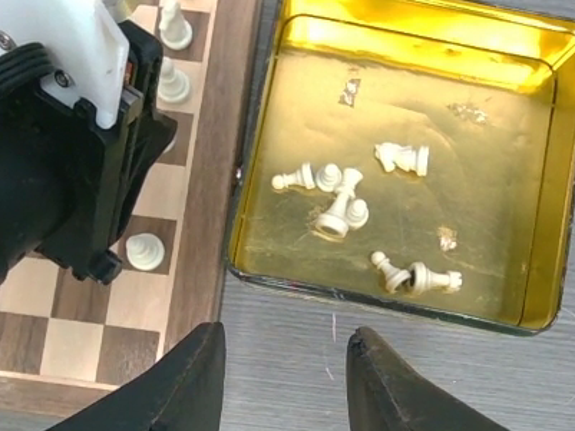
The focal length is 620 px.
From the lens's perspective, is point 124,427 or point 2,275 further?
point 2,275

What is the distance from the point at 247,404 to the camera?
34.6 cm

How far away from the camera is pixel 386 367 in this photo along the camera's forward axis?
110mm

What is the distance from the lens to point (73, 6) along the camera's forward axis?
0.148 metres

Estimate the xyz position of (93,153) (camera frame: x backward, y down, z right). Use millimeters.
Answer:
(-189, -18, -58)

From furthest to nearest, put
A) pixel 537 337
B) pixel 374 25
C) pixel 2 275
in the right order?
pixel 374 25 > pixel 537 337 > pixel 2 275

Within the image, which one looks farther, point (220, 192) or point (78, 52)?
point (220, 192)

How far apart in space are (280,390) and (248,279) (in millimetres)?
76

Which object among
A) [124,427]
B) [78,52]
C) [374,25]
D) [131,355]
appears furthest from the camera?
[374,25]

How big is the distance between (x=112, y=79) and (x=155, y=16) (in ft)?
0.697

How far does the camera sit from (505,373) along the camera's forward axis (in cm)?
34.9

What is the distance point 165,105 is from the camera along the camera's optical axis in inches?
13.95

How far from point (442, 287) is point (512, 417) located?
0.085 metres

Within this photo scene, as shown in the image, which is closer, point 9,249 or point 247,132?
point 9,249

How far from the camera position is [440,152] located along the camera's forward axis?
0.371m

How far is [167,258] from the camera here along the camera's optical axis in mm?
337

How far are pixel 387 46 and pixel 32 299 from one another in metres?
0.252

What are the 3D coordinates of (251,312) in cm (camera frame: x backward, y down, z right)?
(-35.6, 5.7, -2.1)

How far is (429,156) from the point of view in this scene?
14.58 inches

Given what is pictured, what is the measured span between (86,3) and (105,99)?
0.034m

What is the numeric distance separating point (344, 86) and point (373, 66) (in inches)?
0.86

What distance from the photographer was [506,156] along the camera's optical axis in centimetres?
37.1

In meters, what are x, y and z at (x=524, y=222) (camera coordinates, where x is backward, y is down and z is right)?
(-0.363, 0.005, 0.139)
